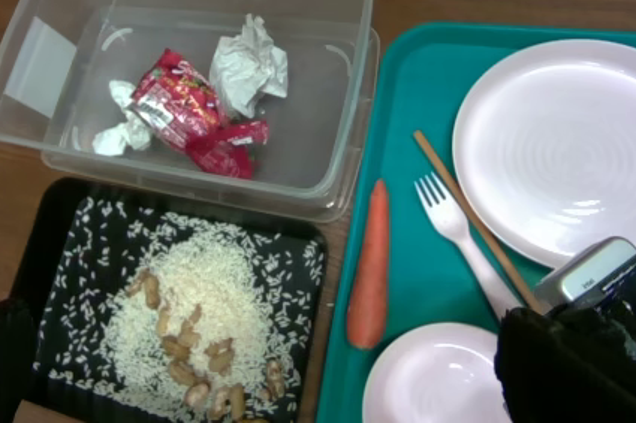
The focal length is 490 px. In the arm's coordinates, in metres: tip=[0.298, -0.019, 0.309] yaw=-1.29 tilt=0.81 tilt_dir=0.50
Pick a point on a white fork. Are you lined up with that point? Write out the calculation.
White fork: pixel (440, 207)
Going straight down, the gripper lands at: (352, 324)
Offset right in the picture ~ 0.073 m
Offset up in the picture ~ 0.089 m
Picture right, in the arm's axes = (cos(yaw), sin(yaw)) = (cos(-1.29), sin(-1.29)) = (0.277, -0.961)
Picture up, in the arm's axes = (-sin(yaw), cos(yaw)) = (0.961, 0.277)
Move = offset right * picture right + offset up * picture up = 0.073 * (0.277, -0.961) + 0.089 * (0.961, 0.277) = (0.106, -0.045) m
New position = tip + move = (0.298, -0.019) + (0.106, -0.045) = (0.404, -0.064) m
Distance to move = sqrt(0.106**2 + (-0.045)**2) = 0.115 m
Lined up (within 0.02 m)? 0.115 >= 0.02, so no
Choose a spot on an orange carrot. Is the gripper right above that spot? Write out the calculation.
Orange carrot: pixel (367, 310)
Going straight down, the gripper lands at: (352, 324)
Offset right in the picture ~ 0.011 m
Offset up in the picture ~ 0.010 m
Picture right, in the arm's axes = (cos(yaw), sin(yaw)) = (cos(-1.29), sin(-1.29)) = (0.277, -0.961)
Picture up, in the arm's axes = (-sin(yaw), cos(yaw)) = (0.961, 0.277)
Move = offset right * picture right + offset up * picture up = 0.011 * (0.277, -0.961) + 0.010 * (0.961, 0.277) = (0.013, -0.008) m
New position = tip + move = (0.298, -0.019) + (0.013, -0.008) = (0.311, -0.027) m
Distance to move = sqrt(0.013**2 + (-0.008)**2) = 0.015 m
Lined up (within 0.02 m)? 0.015 < 0.02, so yes
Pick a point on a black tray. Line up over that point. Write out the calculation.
Black tray: pixel (54, 393)
Going straight down, the gripper lands at: (352, 324)
Offset right in the picture ~ -0.264 m
Offset up in the picture ~ -0.061 m
Picture right, in the arm's axes = (cos(yaw), sin(yaw)) = (cos(-1.29), sin(-1.29)) = (0.277, -0.961)
Picture up, in the arm's axes = (-sin(yaw), cos(yaw)) = (0.961, 0.277)
Move = offset right * picture right + offset up * picture up = -0.264 * (0.277, -0.961) + (-0.061) * (0.961, 0.277) = (-0.132, 0.237) m
New position = tip + move = (0.298, -0.019) + (-0.132, 0.237) = (0.166, 0.218) m
Distance to move = sqrt((-0.132)**2 + 0.237**2) = 0.271 m
Lined up before moving (within 0.02 m)? 0.271 >= 0.02, so no
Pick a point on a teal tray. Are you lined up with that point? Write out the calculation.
Teal tray: pixel (440, 56)
Going straight down, the gripper lands at: (352, 324)
Offset right in the picture ~ 0.087 m
Offset up in the picture ~ 0.226 m
Picture right, in the arm's axes = (cos(yaw), sin(yaw)) = (cos(-1.29), sin(-1.29)) = (0.277, -0.961)
Picture up, in the arm's axes = (-sin(yaw), cos(yaw)) = (0.961, 0.277)
Move = offset right * picture right + offset up * picture up = 0.087 * (0.277, -0.961) + 0.226 * (0.961, 0.277) = (0.241, -0.021) m
New position = tip + move = (0.298, -0.019) + (0.241, -0.021) = (0.539, -0.040) m
Distance to move = sqrt(0.241**2 + (-0.021)**2) = 0.242 m
Lined up (within 0.02 m)? 0.242 >= 0.02, so no
